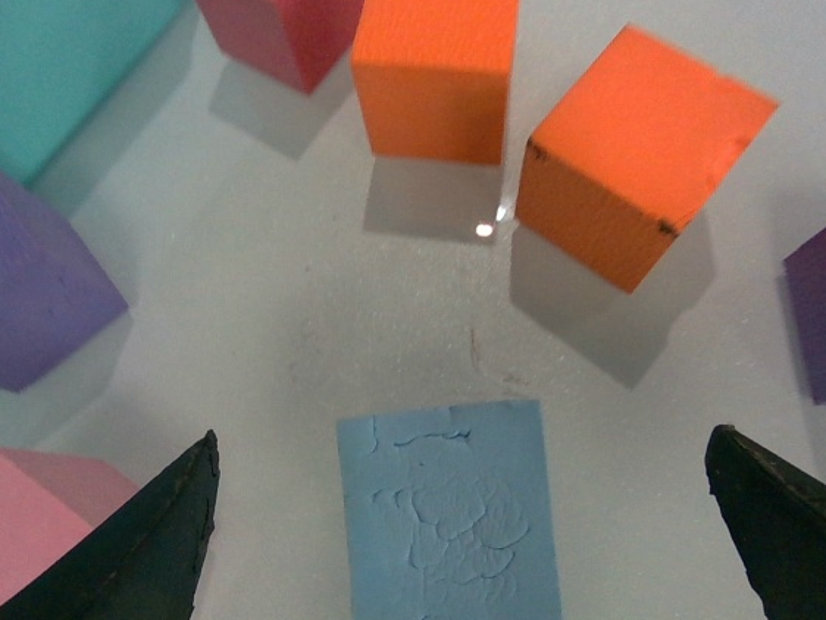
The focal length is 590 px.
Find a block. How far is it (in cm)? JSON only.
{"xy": [632, 152], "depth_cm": 18.6}
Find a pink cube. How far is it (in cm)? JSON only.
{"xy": [279, 12], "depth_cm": 23.5}
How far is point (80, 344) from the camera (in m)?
0.255
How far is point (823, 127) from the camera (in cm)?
24.4
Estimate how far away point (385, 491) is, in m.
0.160
